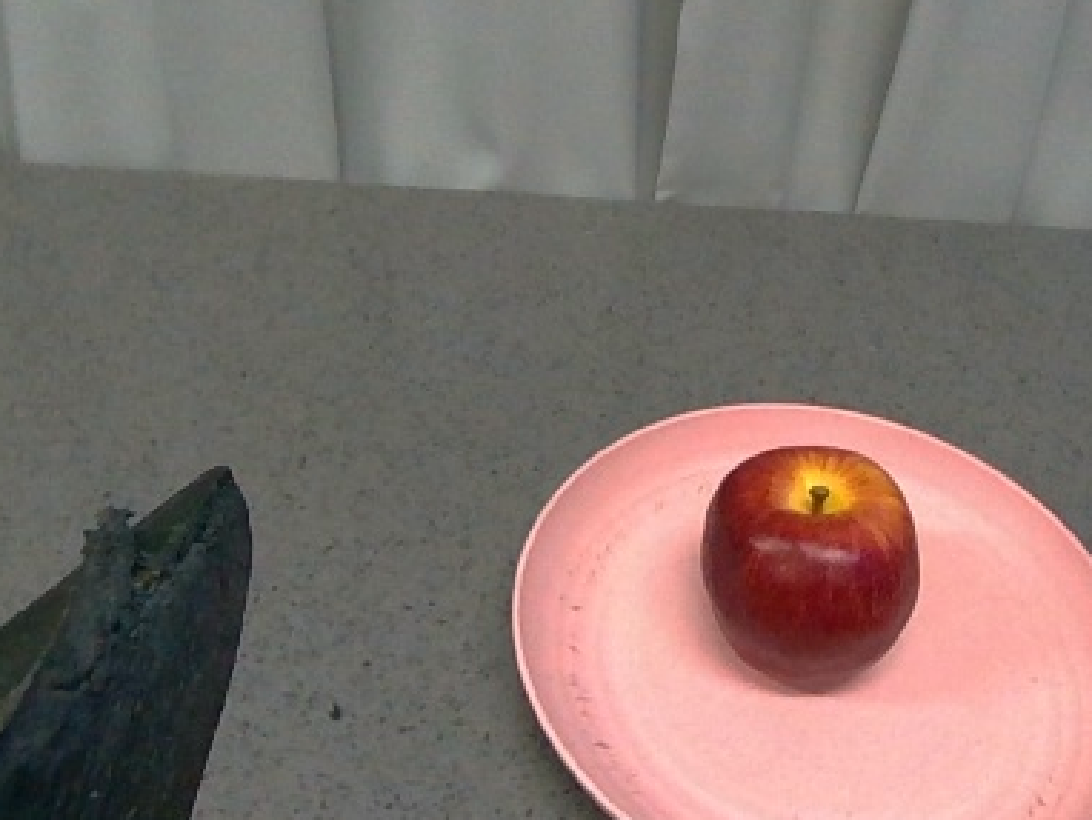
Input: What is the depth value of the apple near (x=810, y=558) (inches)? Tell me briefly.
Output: Measured from the camera, the apple near (x=810, y=558) is 14.9 inches away.
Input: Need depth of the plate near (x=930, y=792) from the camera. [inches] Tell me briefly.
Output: From where the picture was taken, the plate near (x=930, y=792) is about 15.1 inches away.
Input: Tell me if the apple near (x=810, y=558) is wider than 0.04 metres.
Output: yes
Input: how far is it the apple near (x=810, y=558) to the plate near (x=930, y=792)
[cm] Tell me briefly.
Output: Measured in 3D, the distance from the apple near (x=810, y=558) to the plate near (x=930, y=792) is 9.1 centimetres.
